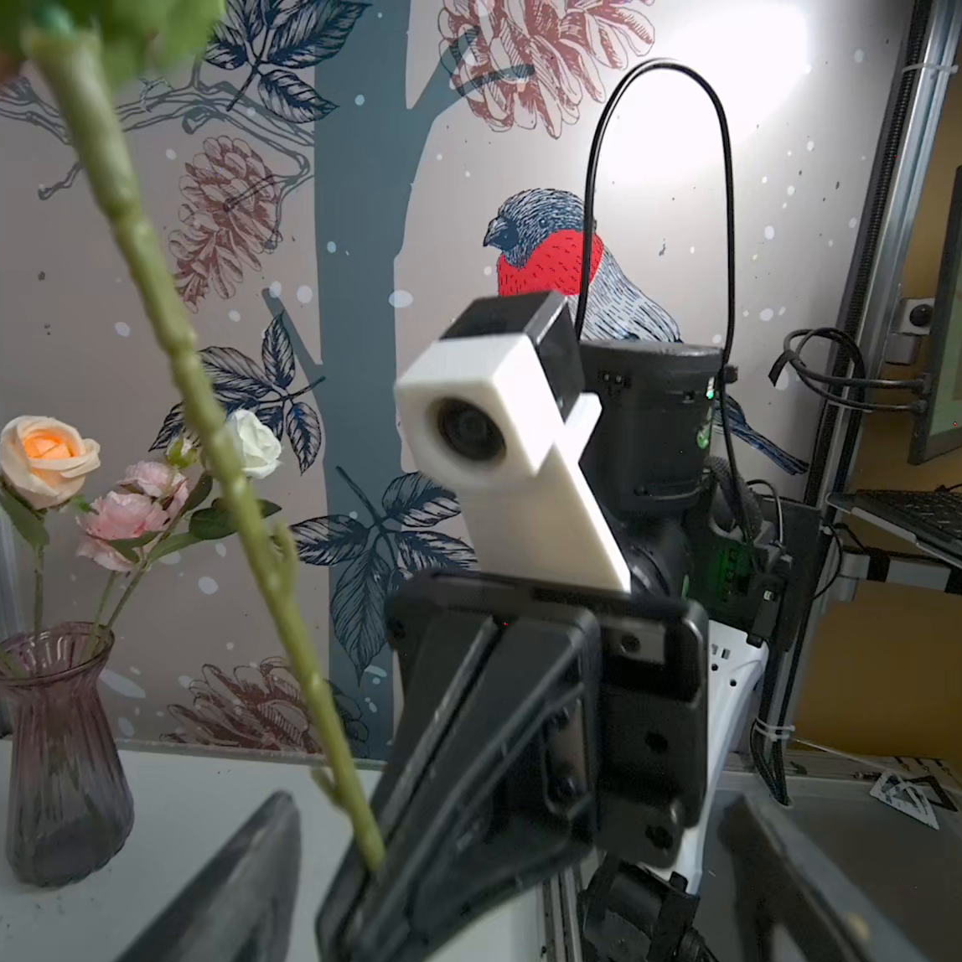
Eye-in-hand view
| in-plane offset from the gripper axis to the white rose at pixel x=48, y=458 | 28.6 centimeters to the left, 5.4 centimeters down |
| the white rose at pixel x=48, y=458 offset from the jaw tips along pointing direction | 26.7 centimeters |
